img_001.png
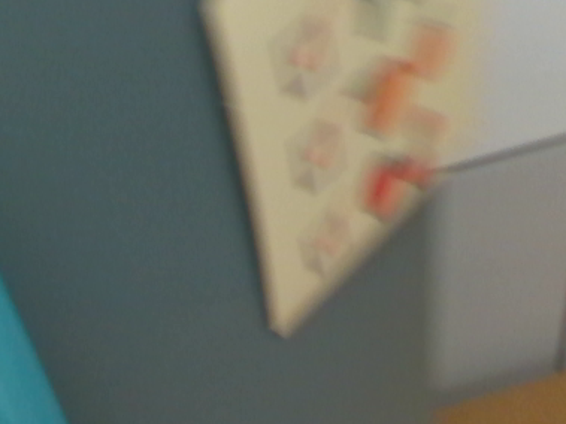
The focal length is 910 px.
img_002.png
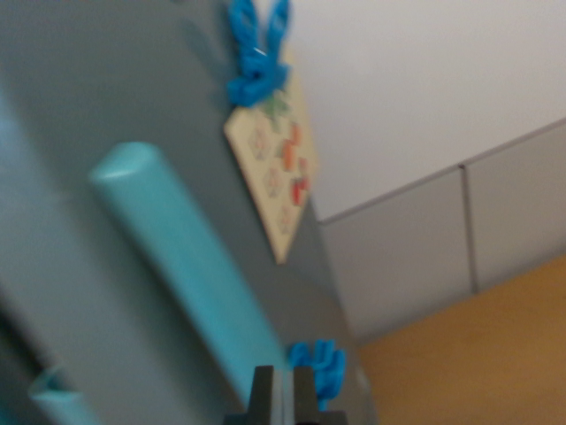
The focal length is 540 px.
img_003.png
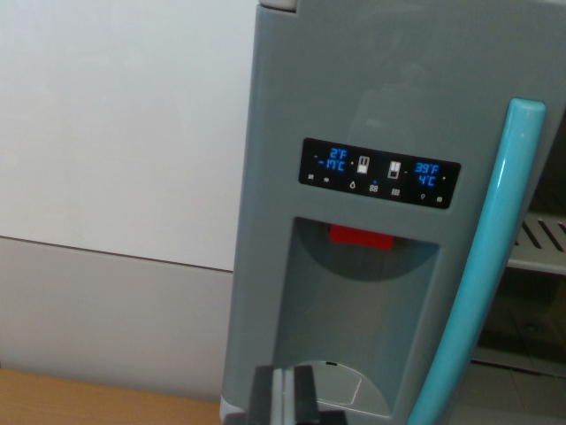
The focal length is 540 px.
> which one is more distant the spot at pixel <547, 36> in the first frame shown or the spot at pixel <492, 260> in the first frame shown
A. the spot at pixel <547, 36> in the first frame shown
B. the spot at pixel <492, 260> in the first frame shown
B
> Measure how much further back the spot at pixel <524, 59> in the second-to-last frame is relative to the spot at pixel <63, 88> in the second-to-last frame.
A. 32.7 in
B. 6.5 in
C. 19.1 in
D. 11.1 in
D
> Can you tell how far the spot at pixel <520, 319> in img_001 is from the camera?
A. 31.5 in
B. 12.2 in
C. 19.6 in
C
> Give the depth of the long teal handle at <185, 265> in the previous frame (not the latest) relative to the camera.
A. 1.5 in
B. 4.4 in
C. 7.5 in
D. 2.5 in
C
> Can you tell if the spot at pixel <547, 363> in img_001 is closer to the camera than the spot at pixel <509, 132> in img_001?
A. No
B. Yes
A
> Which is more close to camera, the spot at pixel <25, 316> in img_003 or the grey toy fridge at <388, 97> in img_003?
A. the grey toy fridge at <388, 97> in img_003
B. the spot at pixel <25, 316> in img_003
A
